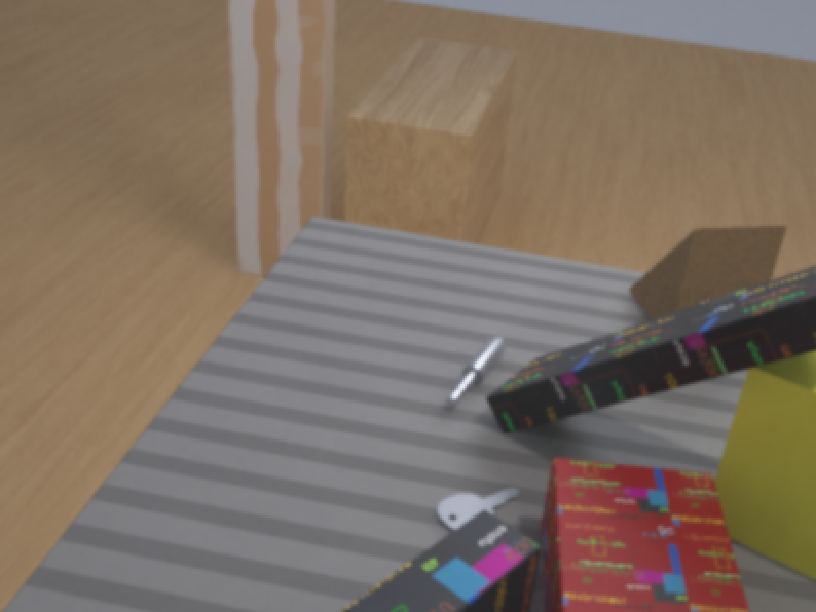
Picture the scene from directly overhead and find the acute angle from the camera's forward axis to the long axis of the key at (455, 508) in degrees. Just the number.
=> 55
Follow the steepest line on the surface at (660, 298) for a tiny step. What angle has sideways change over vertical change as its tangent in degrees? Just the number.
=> 0
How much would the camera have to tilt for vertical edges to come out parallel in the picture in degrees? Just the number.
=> 30
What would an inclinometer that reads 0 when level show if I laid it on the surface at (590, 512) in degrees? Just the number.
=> 0
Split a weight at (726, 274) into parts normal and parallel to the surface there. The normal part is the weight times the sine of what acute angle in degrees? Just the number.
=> 0
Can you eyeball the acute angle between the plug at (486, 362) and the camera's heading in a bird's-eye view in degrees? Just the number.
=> 24
